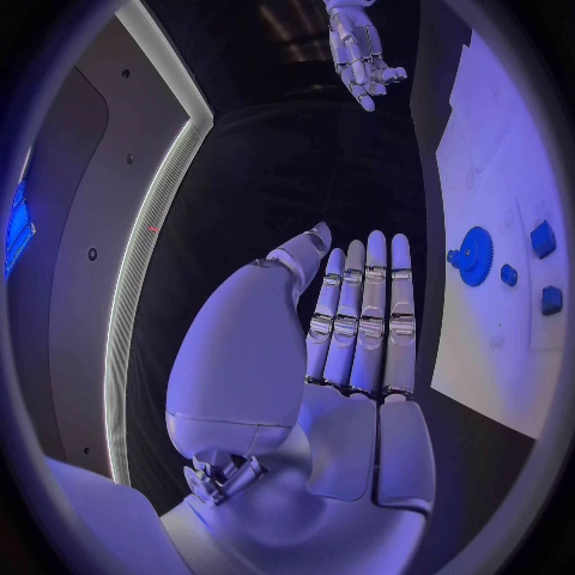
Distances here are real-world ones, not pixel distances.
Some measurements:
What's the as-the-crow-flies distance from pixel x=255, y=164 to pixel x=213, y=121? about 1031 mm
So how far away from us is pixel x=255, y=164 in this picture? about 806 mm
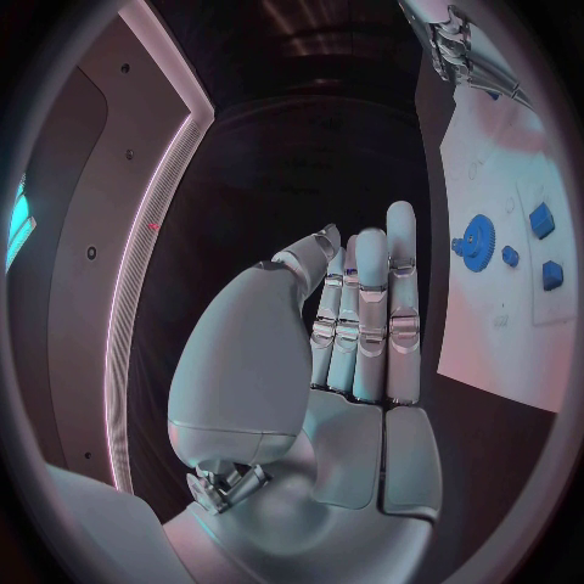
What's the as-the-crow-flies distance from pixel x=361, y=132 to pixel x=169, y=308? about 1308 mm
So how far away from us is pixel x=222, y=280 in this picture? about 734 mm
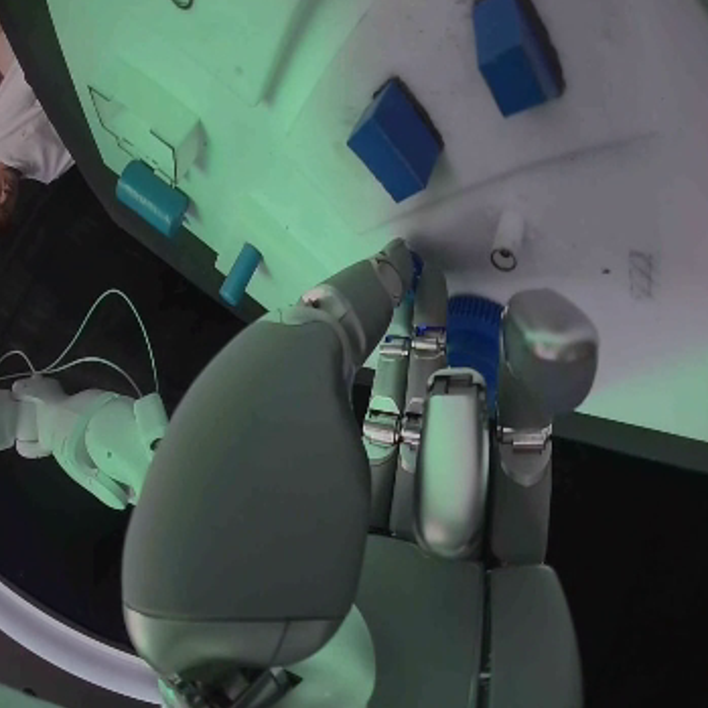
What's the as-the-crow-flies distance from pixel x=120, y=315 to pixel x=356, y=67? about 1122 mm
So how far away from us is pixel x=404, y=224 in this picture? about 116 mm
